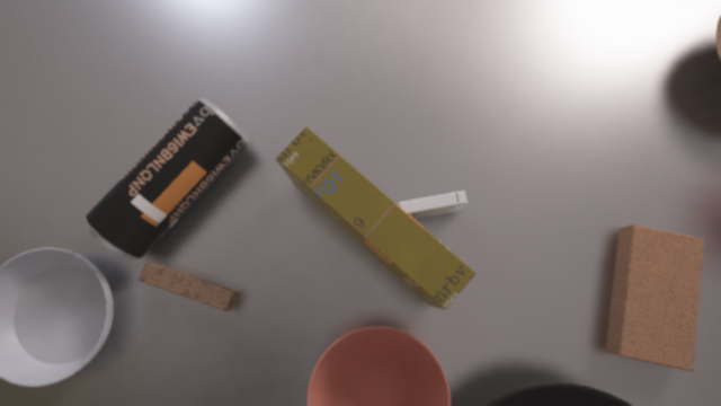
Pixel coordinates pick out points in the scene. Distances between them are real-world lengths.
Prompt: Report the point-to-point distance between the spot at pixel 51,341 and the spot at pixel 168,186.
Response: 16.6 cm.

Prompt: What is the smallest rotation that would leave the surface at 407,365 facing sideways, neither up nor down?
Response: 41 degrees.

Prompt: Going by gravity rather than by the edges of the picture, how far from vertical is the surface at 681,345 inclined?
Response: 90 degrees.

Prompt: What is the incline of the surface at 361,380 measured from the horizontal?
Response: 0 degrees.

